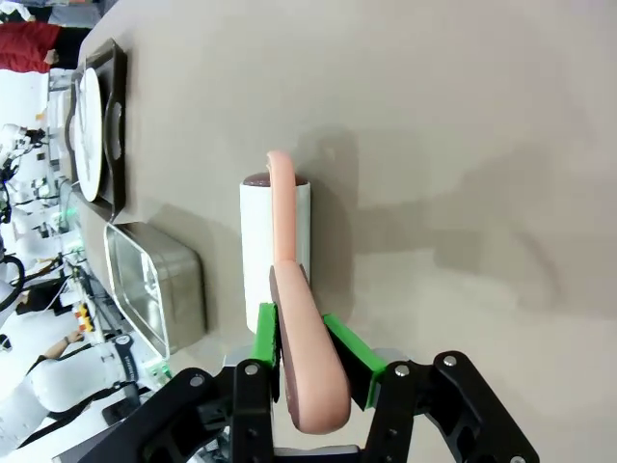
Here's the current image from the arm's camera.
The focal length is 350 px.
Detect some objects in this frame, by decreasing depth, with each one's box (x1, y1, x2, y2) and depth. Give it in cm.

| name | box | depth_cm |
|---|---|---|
| white plate | [73, 68, 102, 202] | 55.1 |
| black tray | [66, 40, 127, 222] | 45.9 |
| metal rectangular container | [104, 223, 205, 360] | 35.0 |
| white cylindrical container | [240, 173, 310, 333] | 19.2 |

